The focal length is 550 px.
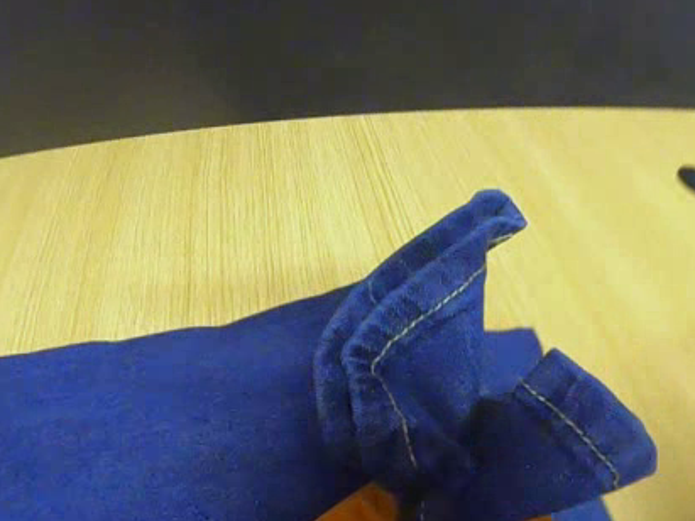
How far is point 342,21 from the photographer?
385 mm

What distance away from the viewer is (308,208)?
398 millimetres

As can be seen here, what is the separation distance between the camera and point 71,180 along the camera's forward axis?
432 millimetres

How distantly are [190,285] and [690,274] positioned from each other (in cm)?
34.7

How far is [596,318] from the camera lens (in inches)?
11.94

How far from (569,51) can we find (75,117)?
0.448 metres

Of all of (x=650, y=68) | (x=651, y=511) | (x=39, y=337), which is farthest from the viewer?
(x=650, y=68)

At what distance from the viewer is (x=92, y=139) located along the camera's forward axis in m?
0.462

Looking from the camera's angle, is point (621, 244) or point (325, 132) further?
point (325, 132)

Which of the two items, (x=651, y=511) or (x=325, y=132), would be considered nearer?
(x=651, y=511)

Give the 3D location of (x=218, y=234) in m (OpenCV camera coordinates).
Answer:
(-0.094, -0.021, 0.384)

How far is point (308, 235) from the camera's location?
0.378 m

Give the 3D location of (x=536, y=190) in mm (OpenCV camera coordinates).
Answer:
(144, -62, 393)

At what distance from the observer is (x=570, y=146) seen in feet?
1.422

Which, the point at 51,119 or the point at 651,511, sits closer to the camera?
the point at 651,511

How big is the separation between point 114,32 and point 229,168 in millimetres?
163

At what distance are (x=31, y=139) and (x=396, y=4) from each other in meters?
0.361

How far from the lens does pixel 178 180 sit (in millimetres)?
428

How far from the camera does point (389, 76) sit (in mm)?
439

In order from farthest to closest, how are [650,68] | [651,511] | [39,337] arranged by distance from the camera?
[650,68]
[39,337]
[651,511]

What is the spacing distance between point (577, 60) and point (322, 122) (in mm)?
241

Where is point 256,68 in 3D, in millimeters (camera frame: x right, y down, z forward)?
(-81, -179, 421)

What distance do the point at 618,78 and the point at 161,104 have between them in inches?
16.61
